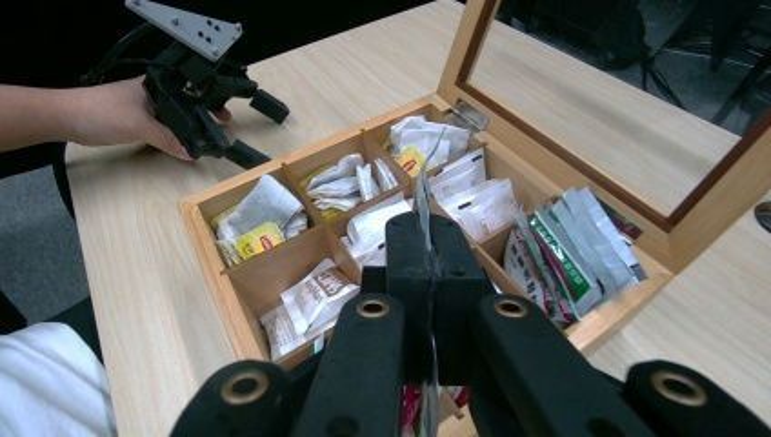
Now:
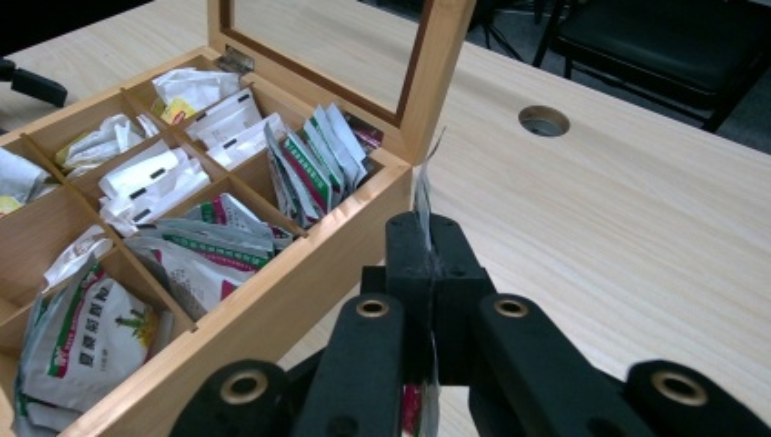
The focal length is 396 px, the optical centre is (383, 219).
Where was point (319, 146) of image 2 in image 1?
[574, 235]
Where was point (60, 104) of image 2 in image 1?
[280, 121]
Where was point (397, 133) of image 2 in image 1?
[663, 238]
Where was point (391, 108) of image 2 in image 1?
[663, 211]
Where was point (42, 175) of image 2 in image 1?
[300, 208]
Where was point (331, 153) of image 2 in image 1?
[592, 248]
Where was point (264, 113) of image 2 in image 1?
[490, 174]
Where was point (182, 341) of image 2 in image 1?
[450, 426]
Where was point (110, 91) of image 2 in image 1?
[352, 131]
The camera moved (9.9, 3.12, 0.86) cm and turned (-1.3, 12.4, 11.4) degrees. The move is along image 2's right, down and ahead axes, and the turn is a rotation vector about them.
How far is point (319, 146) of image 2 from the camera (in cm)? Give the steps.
In image 1: (574, 235)
Lens distortion: small
Corrected for the turn = (574, 235) rotated by (1.3, -12.4, -11.4) degrees = (476, 198)
Disparity in x = 476 - 319 = 157 px
Pixels from centre = 476 - 383 = 93 px
Depth = (focal length * move right - pixels from centre * move ahead) / disparity = (396 * 9.9 - 93 * 0.86) / 157 = (3920.4 - 79.98) / 157 = 3840.42 / 157 = 24.5 cm
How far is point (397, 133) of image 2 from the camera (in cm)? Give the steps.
In image 1: (663, 238)
Lens distortion: small
Corrected for the turn = (663, 238) rotated by (1.3, -12.4, -11.4) degrees = (548, 186)
Disparity in x = 548 - 397 = 151 px
Pixels from centre = 548 - 383 = 165 px
Depth = (focal length * move right - pixels from centre * move ahead) / disparity = (396 * 9.9 - 165 * 0.86) / 151 = (3920.4 - 141.9) / 151 = 3778.5 / 151 = 25.0 cm
